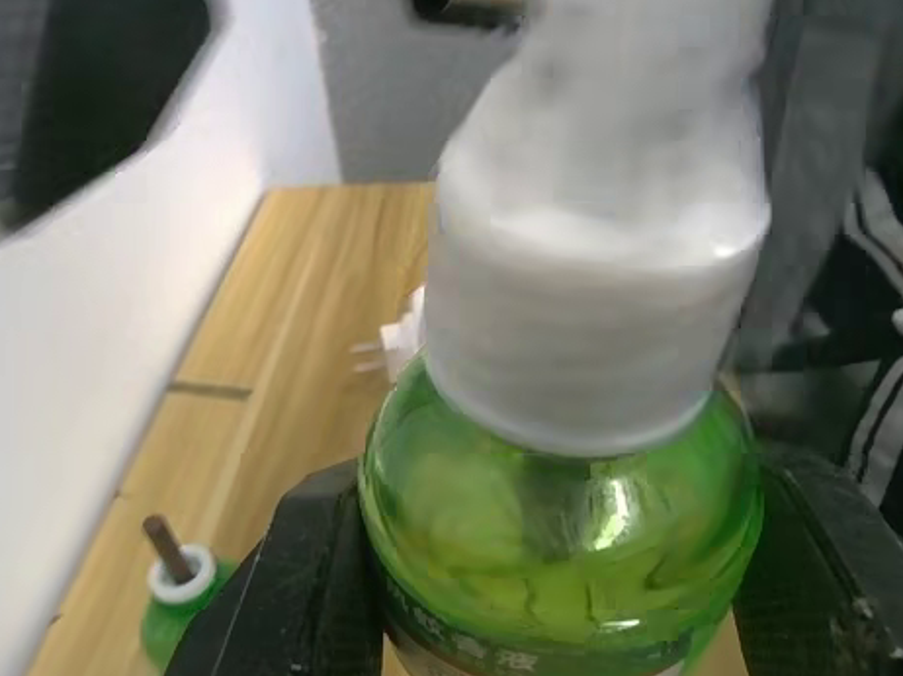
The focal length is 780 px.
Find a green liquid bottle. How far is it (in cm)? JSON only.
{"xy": [558, 569], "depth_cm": 6.7}
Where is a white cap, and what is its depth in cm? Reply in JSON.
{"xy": [599, 286], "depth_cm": 5.5}
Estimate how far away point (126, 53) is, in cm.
7.6
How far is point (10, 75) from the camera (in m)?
0.067
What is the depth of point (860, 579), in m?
0.065
